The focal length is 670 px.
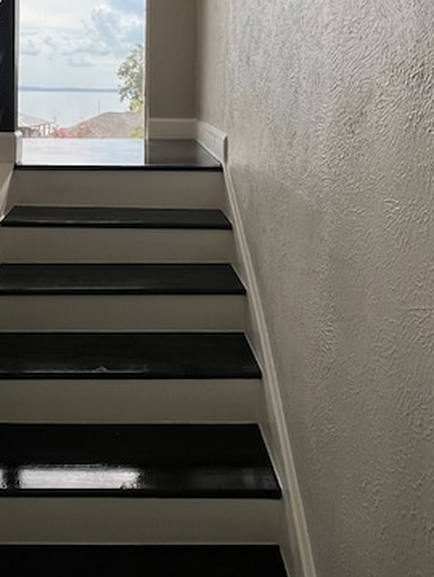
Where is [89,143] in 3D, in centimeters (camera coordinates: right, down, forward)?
(-66, -75, 336)

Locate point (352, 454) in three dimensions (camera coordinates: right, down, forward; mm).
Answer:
(208, 250, 1197)

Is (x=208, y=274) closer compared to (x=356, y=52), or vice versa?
(x=356, y=52)

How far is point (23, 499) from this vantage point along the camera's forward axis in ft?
5.00

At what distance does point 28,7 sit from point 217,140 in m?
2.64

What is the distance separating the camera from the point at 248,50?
7.00ft

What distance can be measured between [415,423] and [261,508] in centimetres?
75

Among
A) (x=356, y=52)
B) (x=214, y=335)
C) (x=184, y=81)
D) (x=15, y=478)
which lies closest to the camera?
(x=356, y=52)

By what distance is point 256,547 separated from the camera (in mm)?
1629

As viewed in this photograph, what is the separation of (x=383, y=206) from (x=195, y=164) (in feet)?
5.34

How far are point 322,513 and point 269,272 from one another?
60cm

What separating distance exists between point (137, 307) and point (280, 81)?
2.51ft

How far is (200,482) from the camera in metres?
1.60

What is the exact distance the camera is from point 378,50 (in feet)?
3.20

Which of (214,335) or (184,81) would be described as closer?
(214,335)

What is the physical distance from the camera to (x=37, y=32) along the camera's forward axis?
463 centimetres

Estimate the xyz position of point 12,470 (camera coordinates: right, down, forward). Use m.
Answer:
(-0.47, 0.40, 1.58)

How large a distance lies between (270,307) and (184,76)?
3.08 meters

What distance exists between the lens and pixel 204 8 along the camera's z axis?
362 centimetres

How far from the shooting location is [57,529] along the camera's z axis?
5.13 ft

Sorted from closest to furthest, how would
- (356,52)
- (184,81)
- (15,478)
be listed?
1. (356,52)
2. (15,478)
3. (184,81)

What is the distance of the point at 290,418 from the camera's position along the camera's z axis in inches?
63.3

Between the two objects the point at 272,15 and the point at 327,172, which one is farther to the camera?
the point at 272,15
